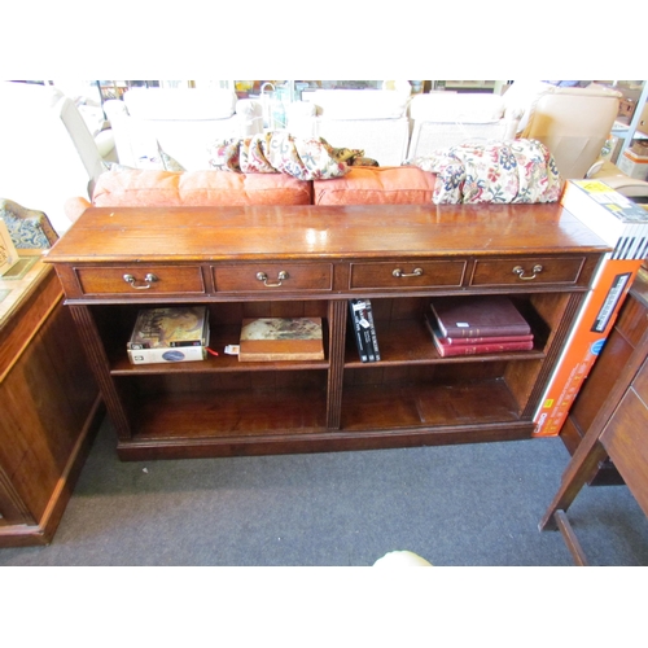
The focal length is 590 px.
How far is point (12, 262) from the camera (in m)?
1.801
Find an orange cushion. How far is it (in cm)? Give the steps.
Location: (196, 189)
Edges: (95, 189), (310, 189)
Apparent size = 310 − 95 = 215 px
True size ≈ 65.7 cm
Depth = focal length × true size / apparent size = 590 × 65.7 / 215 = 180.3 cm
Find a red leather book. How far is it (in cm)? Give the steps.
Location: (473, 344)
Edges: (432, 338), (532, 347)
Apparent size = √((532 − 432)² + (347 − 338)²) = 100 px
True size ≈ 32.1 cm
Depth = focal length × true size / apparent size = 590 × 32.1 / 100 = 189.4 cm
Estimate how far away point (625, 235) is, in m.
1.637
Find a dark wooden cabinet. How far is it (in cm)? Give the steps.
Location: (320, 287)
Edges: (79, 329), (577, 310)
Apparent size = √((577 − 79)² + (329 − 310)²) = 498 px
True size ≈ 151.6 cm
Depth = focal length × true size / apparent size = 590 × 151.6 / 498 = 179.6 cm
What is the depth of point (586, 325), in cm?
182.2
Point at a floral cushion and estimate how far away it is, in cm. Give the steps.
Location: (494, 173)
Edges: (412, 162), (559, 175)
Apparent size = √((559 − 412)² + (175 − 162)²) = 148 px
True size ≈ 45.5 cm
Depth = focal length × true size / apparent size = 590 × 45.5 / 148 = 181.4 cm
